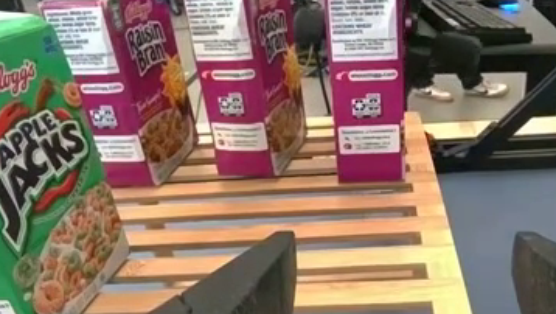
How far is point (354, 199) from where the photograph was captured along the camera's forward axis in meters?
0.29

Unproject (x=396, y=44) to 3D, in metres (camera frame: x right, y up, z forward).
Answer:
(0.065, 0.062, 0.270)

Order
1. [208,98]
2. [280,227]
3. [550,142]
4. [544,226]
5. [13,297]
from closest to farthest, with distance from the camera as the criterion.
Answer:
[13,297] → [280,227] → [208,98] → [544,226] → [550,142]

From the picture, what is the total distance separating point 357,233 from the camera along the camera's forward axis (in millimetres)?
264

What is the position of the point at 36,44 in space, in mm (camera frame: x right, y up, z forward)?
(-97, 46, 224)

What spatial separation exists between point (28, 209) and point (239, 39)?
14.1cm

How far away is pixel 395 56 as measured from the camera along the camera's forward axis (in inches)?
10.76

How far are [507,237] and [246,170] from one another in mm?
326

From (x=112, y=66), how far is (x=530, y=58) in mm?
877

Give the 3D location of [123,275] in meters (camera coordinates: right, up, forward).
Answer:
(-0.075, -0.059, 0.262)

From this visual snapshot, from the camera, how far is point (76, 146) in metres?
0.24

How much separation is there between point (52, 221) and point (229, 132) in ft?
0.41

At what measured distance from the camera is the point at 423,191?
294 millimetres

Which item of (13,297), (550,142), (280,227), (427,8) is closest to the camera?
(13,297)

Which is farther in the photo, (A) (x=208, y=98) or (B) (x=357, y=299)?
(A) (x=208, y=98)

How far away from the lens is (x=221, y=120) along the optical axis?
0.32 meters

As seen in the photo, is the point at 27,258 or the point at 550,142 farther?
the point at 550,142

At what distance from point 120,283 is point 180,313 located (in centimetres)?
20.3

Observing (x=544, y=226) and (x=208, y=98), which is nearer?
(x=208, y=98)

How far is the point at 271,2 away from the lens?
318mm

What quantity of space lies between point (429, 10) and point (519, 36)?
26.4cm

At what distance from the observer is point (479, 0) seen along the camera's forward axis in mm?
1322

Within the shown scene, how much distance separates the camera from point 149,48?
34.4cm
